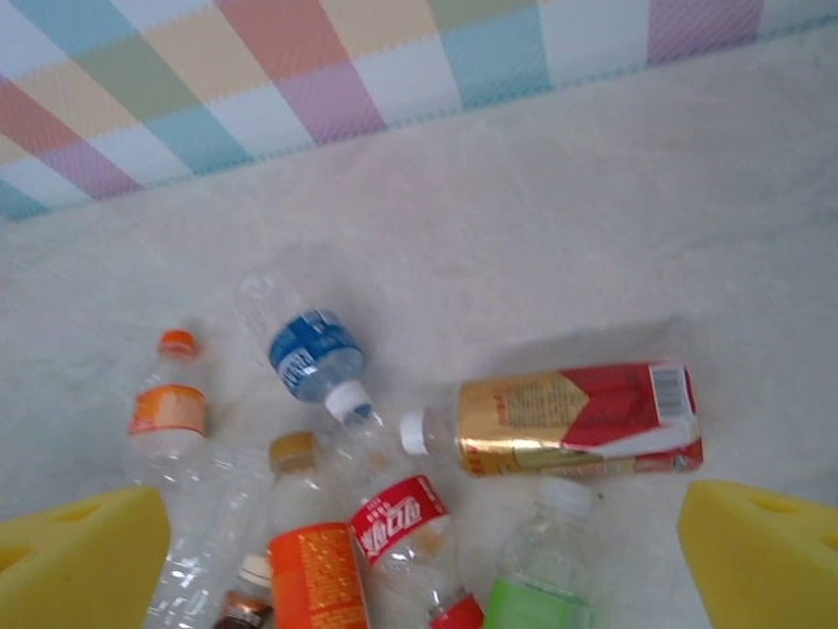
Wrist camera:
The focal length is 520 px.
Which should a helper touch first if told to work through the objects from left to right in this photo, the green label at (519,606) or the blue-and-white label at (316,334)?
the blue-and-white label

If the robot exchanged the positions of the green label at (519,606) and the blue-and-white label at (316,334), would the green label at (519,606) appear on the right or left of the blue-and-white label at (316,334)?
left

